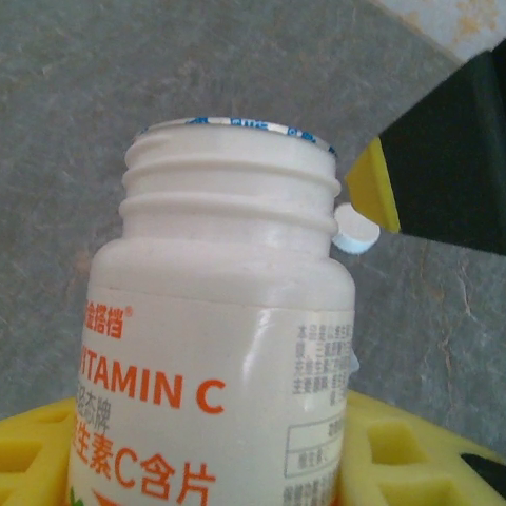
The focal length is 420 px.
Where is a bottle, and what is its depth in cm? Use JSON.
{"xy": [226, 316], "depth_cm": 5.4}
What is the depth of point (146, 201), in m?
0.062
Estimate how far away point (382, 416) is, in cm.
7.0
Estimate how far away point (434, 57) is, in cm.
54.1
